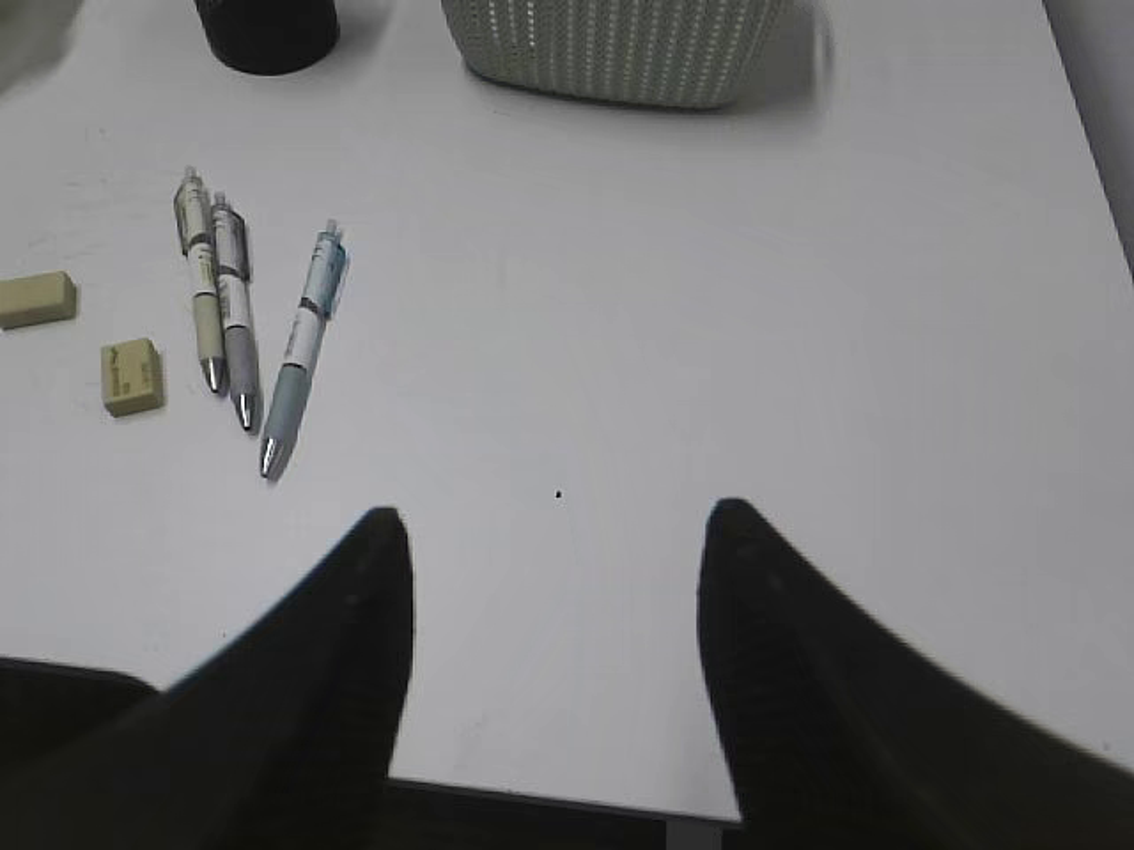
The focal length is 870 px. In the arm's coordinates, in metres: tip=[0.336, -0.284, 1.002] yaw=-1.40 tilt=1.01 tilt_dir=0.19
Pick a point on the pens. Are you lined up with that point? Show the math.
Pens: pixel (303, 346)
Where the gripper would land if lowered vertically: (569, 808)
Gap right in the image ≈ -0.115 m
Gap up in the image ≈ 0.187 m
Image right, in the arm's axes = (cos(yaw), sin(yaw)) = (cos(-1.40), sin(-1.40)) = (0.170, -0.985)
Image up, in the arm's axes = (-sin(yaw), cos(yaw)) = (0.985, 0.170)
Move = gap right * image right + gap up * image up = -0.115 * (0.170, -0.985) + 0.187 * (0.985, 0.170) = (0.165, 0.145) m
New position = tip + move = (0.336, -0.284) + (0.165, 0.145) = (0.501, -0.139) m
Distance to move = sqrt(0.165^2 + 0.145^2) = 0.220 m
Lined up (within 0.02 m)? 0.220 >= 0.02, so no
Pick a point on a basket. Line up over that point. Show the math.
Basket: pixel (612, 43)
Where the gripper would land if lowered vertically: (569, 808)
Gap right in the image ≈ 0.029 m
Gap up in the image ≈ 0.355 m
Image right, in the arm's axes = (cos(yaw), sin(yaw)) = (cos(-1.40), sin(-1.40)) = (0.170, -0.985)
Image up, in the arm's axes = (-sin(yaw), cos(yaw)) = (0.985, 0.170)
Move = gap right * image right + gap up * image up = 0.029 * (0.170, -0.985) + 0.355 * (0.985, 0.170) = (0.355, 0.032) m
New position = tip + move = (0.336, -0.284) + (0.355, 0.032) = (0.691, -0.252) m
Distance to move = sqrt(0.355^2 + 0.032^2) = 0.356 m
Lined up already (within 0.02 m)? 0.356 >= 0.02, so no
